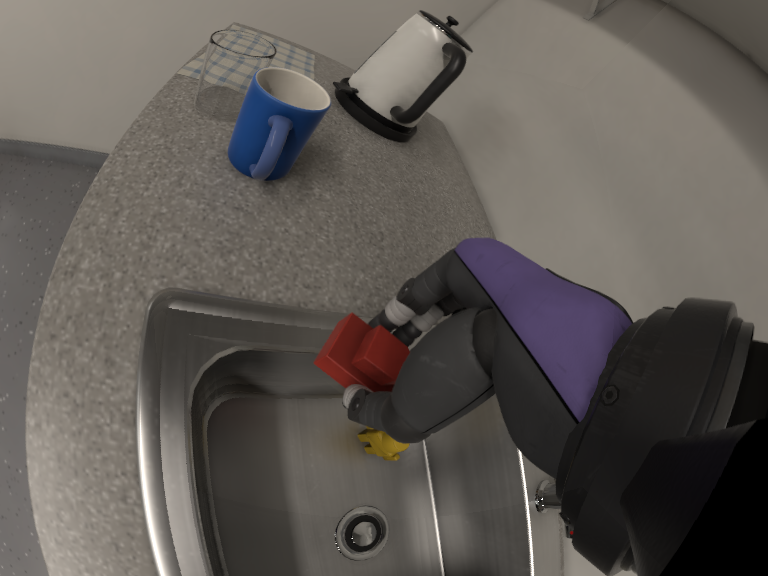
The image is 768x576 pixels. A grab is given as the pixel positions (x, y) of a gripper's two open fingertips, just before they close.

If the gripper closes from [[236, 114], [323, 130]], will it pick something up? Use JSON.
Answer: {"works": true}

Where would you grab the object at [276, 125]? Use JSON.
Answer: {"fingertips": [[242, 92], [310, 141]]}

